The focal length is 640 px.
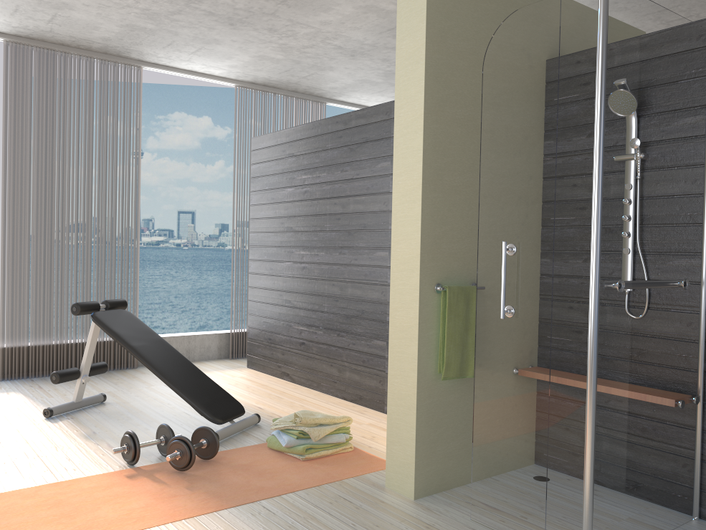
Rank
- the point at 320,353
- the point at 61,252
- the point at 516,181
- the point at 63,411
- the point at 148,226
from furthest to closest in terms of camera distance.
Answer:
the point at 148,226 → the point at 61,252 → the point at 320,353 → the point at 63,411 → the point at 516,181

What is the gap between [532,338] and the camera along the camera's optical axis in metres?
2.39

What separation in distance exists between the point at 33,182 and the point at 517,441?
4.47 meters

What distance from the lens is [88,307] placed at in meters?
4.05

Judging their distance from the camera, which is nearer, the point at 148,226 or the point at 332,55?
the point at 332,55

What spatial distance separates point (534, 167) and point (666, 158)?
21.1 inches

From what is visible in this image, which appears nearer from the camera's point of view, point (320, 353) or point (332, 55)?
point (320, 353)

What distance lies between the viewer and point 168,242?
34198 mm

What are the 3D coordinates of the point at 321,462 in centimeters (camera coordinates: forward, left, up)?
(333, 16, -104)

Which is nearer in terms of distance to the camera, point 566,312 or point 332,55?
point 566,312

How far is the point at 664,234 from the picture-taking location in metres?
2.46

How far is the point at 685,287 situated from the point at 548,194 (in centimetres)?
76

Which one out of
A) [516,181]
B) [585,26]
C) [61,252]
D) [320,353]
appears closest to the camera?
[585,26]

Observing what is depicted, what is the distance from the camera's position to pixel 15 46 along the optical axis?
16.8 ft

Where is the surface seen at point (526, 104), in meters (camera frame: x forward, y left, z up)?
(2.42, -0.66, 0.61)

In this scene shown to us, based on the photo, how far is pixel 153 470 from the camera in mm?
3164

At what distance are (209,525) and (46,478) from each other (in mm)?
1004

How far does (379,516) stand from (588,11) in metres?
2.12

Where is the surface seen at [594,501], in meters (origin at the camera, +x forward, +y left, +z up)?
(2.22, -0.84, -0.82)

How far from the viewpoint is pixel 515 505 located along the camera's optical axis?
2448 millimetres

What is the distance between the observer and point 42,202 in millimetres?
5258

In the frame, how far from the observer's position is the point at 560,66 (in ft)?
7.54

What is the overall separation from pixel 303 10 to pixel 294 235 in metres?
1.77
